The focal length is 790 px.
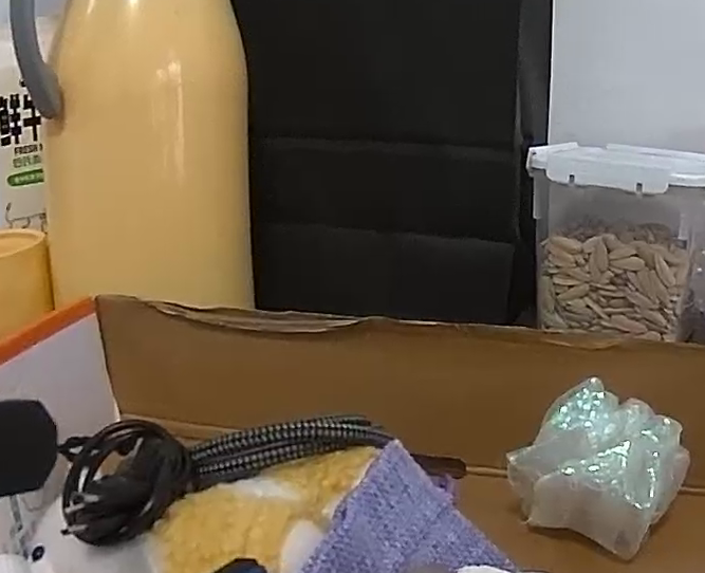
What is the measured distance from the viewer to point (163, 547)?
8.15 inches

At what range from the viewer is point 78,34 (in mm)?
443

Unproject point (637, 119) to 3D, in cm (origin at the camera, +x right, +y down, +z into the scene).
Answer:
(21.3, -13.2, 56.7)

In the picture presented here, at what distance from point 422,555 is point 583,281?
303mm

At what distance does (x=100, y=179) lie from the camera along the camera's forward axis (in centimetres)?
45.9

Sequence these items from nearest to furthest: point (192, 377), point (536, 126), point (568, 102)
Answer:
point (192, 377) → point (536, 126) → point (568, 102)

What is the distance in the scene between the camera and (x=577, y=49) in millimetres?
572

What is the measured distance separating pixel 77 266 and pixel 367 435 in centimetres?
29.1

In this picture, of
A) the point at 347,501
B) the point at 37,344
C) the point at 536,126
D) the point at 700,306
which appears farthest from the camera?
the point at 536,126

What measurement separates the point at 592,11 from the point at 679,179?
199 millimetres

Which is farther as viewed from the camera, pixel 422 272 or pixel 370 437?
pixel 422 272

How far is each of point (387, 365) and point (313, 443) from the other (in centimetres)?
9.5

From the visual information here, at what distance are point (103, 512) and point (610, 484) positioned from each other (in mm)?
168

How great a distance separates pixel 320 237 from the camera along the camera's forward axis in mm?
567

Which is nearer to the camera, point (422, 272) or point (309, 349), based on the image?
point (309, 349)

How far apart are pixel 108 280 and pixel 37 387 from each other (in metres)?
0.144

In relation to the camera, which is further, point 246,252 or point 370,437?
point 246,252

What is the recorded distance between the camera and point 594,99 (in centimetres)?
57.6

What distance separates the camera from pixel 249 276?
531 millimetres

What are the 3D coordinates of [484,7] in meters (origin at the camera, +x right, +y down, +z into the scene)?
(0.078, -0.181, 0.482)

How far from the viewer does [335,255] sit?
0.566m

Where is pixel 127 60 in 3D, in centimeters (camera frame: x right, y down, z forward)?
(-13.8, -13.4, 44.4)

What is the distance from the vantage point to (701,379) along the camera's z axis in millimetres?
298
